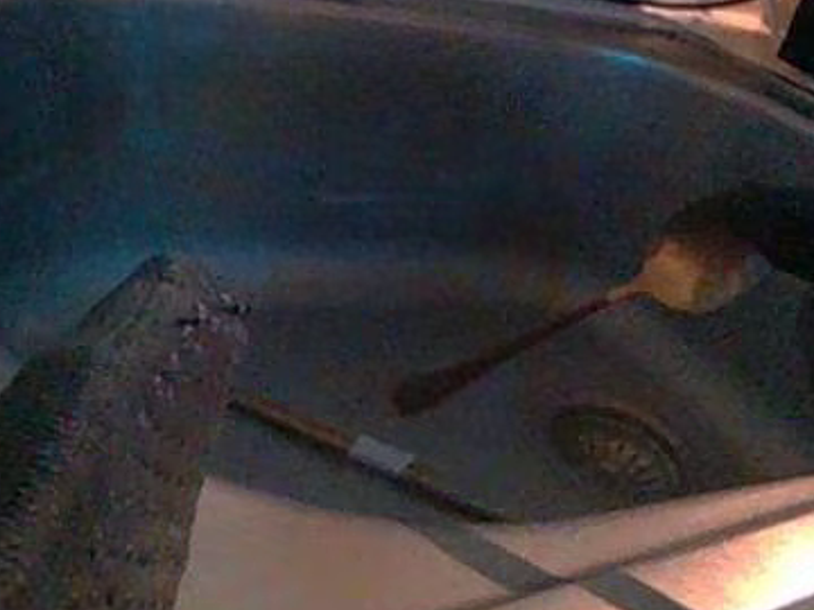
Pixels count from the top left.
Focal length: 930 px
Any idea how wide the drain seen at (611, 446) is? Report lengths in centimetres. 8.2
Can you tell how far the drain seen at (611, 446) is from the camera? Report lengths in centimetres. 52.0
